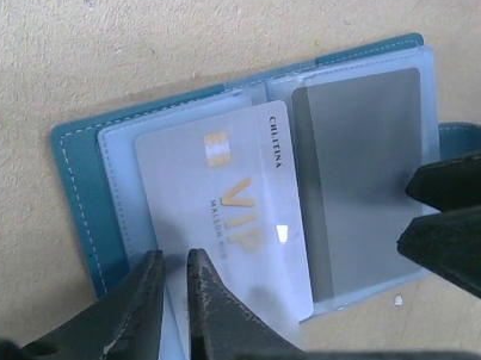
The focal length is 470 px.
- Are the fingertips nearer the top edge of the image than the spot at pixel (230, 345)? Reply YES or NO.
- YES.
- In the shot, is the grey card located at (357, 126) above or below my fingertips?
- The grey card located at (357, 126) appears above the fingertips in the shot.
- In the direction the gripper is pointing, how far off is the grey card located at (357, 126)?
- The grey card located at (357, 126) lies ahead of the gripper tips, along the gripper axis, by 50 mm.
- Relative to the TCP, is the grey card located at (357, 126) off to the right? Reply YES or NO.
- YES
